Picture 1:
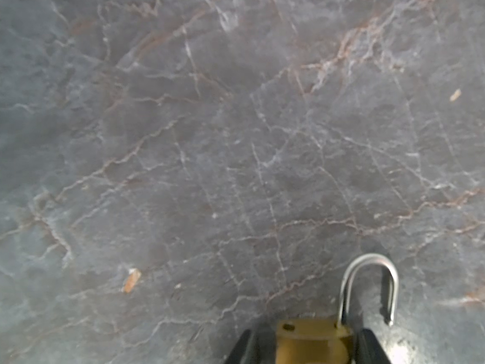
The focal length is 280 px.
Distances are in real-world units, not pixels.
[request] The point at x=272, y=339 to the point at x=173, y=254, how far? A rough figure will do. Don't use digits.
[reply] Four centimetres.
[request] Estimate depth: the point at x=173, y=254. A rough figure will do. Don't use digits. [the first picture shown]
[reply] Ten centimetres.
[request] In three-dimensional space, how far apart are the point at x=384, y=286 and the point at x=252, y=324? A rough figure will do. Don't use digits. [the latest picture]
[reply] Five centimetres.
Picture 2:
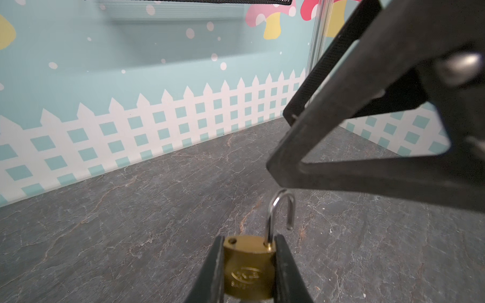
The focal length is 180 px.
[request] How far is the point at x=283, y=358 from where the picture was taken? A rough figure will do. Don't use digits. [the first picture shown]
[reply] Eight centimetres.
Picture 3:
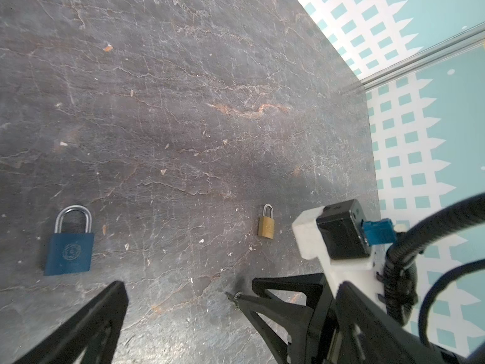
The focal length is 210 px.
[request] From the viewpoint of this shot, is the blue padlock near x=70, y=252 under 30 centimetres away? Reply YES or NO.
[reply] YES.
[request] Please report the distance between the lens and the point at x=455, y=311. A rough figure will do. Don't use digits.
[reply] Fifty-three centimetres.
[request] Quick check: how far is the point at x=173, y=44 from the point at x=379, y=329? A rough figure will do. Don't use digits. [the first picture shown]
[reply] Eleven centimetres.
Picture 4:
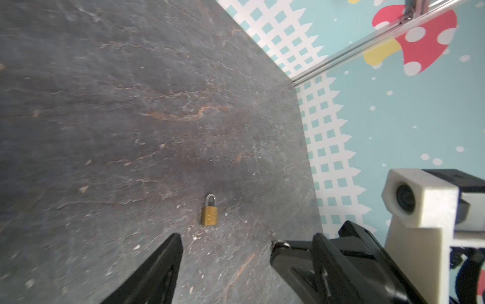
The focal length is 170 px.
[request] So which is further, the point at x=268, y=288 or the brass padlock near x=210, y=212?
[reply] The point at x=268, y=288.
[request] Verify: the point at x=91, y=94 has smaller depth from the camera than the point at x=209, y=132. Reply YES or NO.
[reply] YES.
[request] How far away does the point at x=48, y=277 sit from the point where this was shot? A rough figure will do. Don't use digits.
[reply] Thirteen centimetres.
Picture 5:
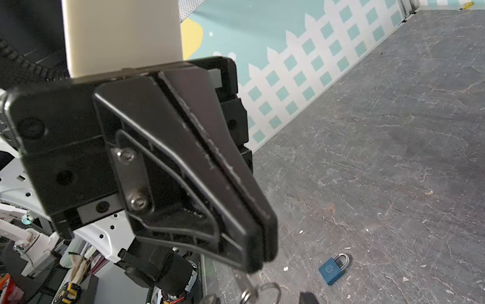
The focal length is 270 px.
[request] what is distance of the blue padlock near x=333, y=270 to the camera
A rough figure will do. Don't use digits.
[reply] Thirty-five centimetres.
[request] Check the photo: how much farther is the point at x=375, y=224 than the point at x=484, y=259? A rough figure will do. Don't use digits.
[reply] Ten centimetres.
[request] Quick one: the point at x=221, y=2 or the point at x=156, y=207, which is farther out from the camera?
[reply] The point at x=221, y=2.
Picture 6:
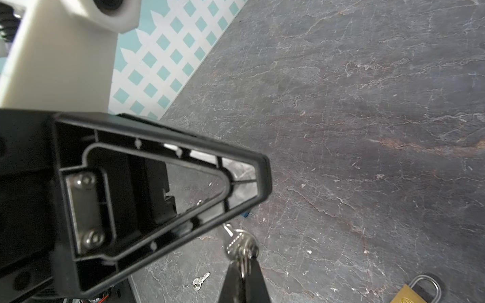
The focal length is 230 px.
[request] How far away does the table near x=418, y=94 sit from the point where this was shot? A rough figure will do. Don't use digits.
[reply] Twenty-seven centimetres.
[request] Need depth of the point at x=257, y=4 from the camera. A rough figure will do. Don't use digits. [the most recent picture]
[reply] Sixty-two centimetres.
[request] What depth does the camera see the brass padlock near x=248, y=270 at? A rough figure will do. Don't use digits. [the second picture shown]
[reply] Seven centimetres.
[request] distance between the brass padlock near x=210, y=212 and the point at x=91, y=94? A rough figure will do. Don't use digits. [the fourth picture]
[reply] Nineteen centimetres.
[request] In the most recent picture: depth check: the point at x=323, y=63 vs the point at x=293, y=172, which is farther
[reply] The point at x=323, y=63.
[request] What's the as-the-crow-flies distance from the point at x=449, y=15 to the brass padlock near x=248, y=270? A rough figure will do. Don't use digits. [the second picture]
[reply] Nine centimetres.
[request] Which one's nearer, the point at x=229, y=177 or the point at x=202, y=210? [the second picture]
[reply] The point at x=202, y=210.
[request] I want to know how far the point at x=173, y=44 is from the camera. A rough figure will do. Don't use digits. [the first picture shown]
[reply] Ten centimetres.
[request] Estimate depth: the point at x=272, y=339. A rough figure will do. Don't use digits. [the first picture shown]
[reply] Ten centimetres.
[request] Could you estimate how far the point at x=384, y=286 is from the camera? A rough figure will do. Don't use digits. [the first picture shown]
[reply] Nine centimetres.
